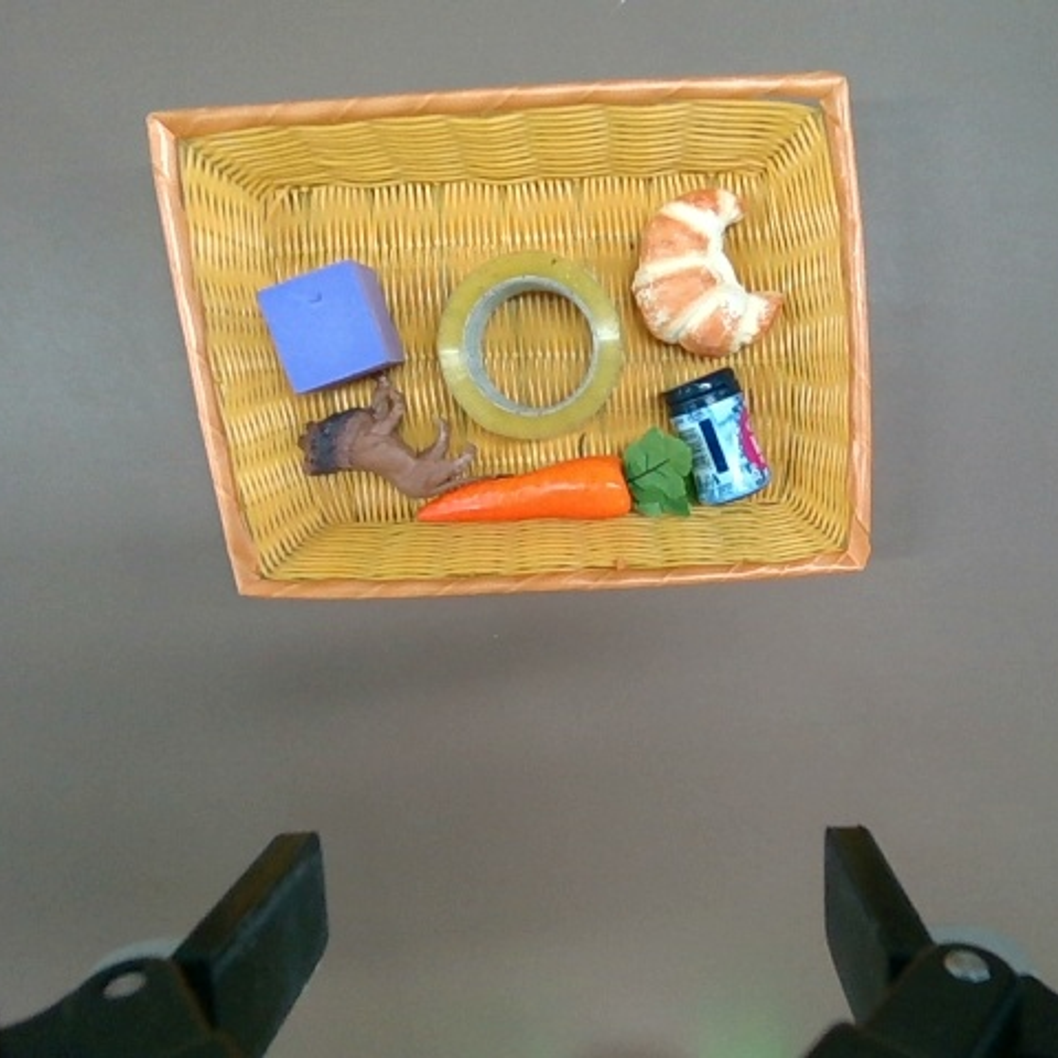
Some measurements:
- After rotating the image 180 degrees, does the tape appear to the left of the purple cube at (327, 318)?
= yes
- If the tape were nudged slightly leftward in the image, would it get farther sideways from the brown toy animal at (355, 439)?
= no
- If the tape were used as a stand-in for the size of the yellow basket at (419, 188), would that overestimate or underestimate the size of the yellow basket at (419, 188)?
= underestimate
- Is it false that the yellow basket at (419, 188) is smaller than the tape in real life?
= yes
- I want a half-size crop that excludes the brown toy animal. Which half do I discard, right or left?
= left
